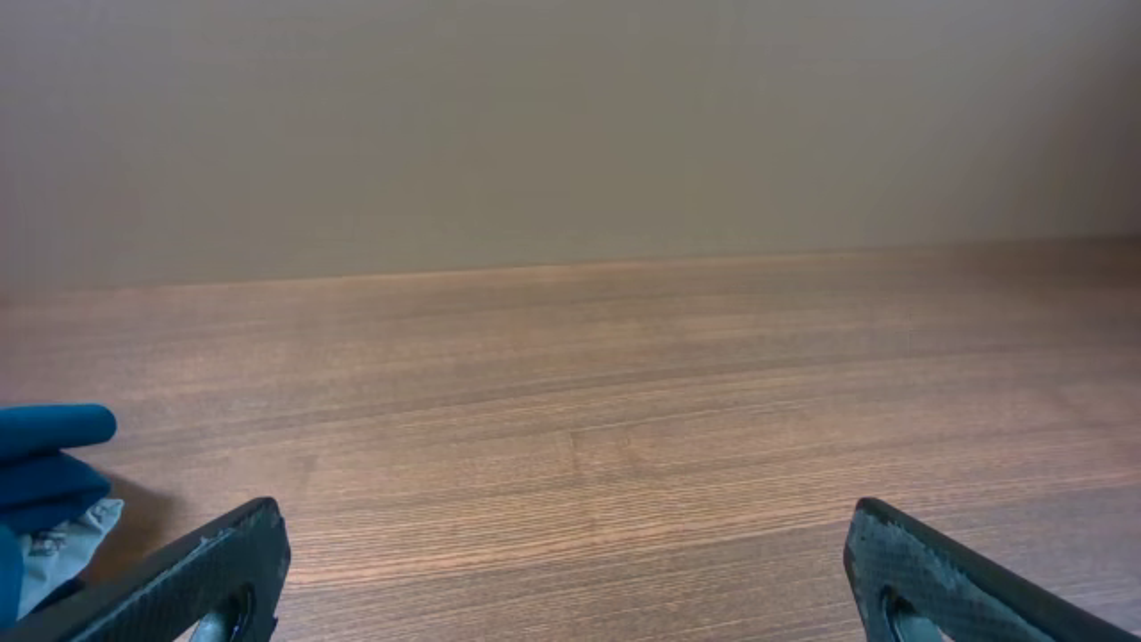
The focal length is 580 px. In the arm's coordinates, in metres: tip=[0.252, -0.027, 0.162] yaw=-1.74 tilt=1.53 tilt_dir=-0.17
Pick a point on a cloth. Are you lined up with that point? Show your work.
Cloth: at (57, 550)
Spot straight below the gripper: below the image
Error right in the image ≈ -0.239 m
Error up in the image ≈ 0.120 m
Image right, in the arm's axes = (cos(yaw), sin(yaw)) = (cos(-1.74), sin(-1.74)) = (-0.168, -0.986)
Image up, in the arm's axes = (-sin(yaw), cos(yaw)) = (0.986, -0.168)
Move = error right × image right + error up × image up = -0.239 × (-0.168, -0.986) + 0.120 × (0.986, -0.168) = (0.158, 0.215) m
New position = tip + move = (0.252, -0.027) + (0.158, 0.215) = (0.410, 0.188) m
Length of the move = √(0.158² + 0.215²) = 0.267 m
Lined up (within 0.02 m)? 0.267 ≥ 0.02, so no
